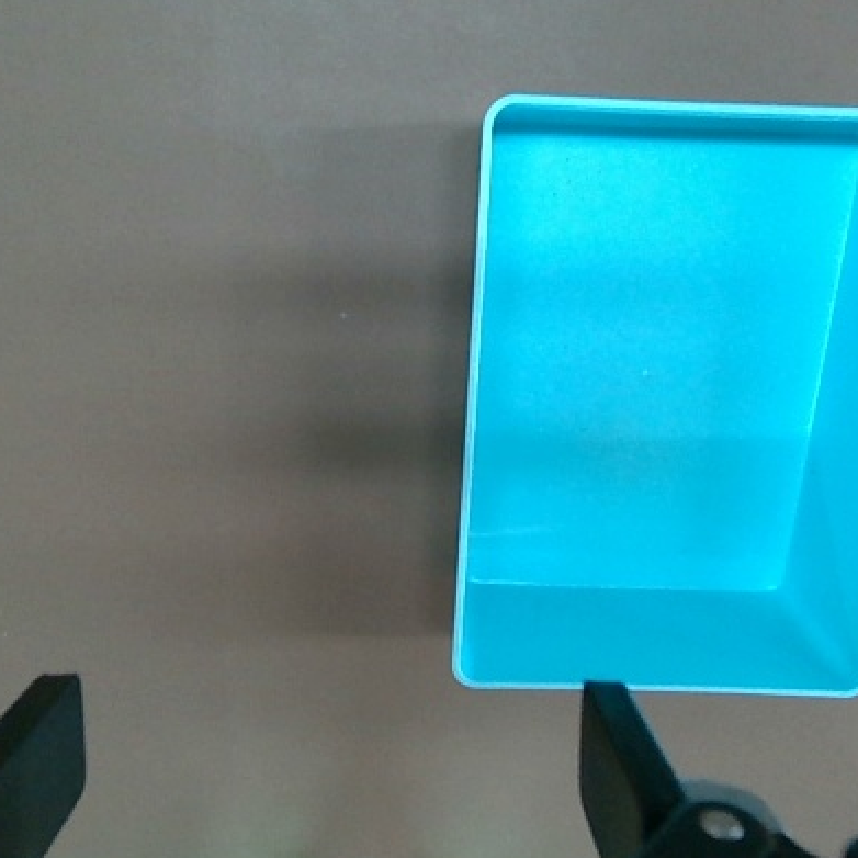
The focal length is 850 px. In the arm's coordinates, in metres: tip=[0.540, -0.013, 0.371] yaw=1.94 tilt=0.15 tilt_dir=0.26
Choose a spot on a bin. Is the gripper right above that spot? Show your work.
Bin: at (676, 393)
Where the gripper would land: (382, 330)
Offset right in the picture ≈ 0.185 m
Offset up in the picture ≈ -0.041 m
Picture right, in the arm's axes = (cos(yaw), sin(yaw)) = (cos(1.94), sin(1.94)) = (-0.361, 0.933)
Picture up, in the arm's axes = (-sin(yaw), cos(yaw)) = (-0.933, -0.361)
Move = offset right × picture right + offset up × picture up = 0.185 × (-0.361, 0.933) + (-0.041) × (-0.933, -0.361) = (-0.029, 0.187) m
New position = tip + move = (0.540, -0.013) + (-0.029, 0.187) = (0.511, 0.174) m
Distance to move = √((-0.029)² + 0.187²) = 0.189 m
Lined up (within 0.02 m)? 0.189 ≥ 0.02, so no
